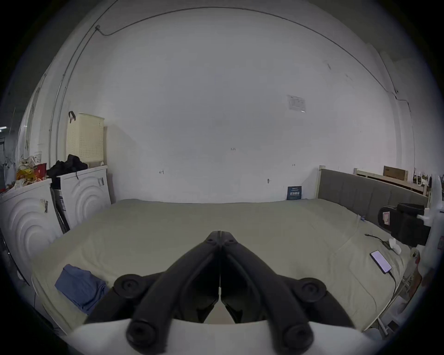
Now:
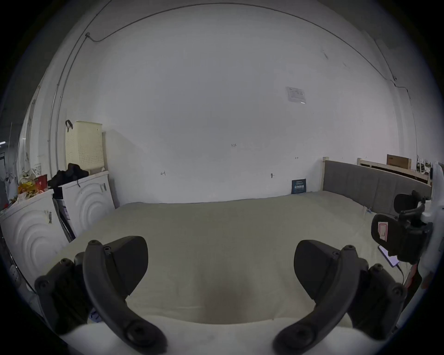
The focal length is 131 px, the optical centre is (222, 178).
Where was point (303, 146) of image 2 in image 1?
[301, 154]
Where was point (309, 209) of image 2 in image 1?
[304, 215]
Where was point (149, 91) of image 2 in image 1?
[154, 90]
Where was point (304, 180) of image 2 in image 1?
[299, 187]
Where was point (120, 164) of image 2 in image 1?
[119, 160]
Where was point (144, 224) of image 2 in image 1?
[140, 221]
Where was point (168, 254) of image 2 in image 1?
[163, 251]
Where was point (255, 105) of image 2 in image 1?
[256, 111]
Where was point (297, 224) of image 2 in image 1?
[290, 229]
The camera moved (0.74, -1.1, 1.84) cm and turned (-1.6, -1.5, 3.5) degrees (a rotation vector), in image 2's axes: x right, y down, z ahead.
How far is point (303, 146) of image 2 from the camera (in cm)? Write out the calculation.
In image 1: (301, 154)
Lens distortion: too large to triangulate
Depth ~ 109.3 cm
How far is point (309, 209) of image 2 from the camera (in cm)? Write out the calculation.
In image 1: (304, 215)
Lens distortion: too large to triangulate
Depth ~ 76.5 cm
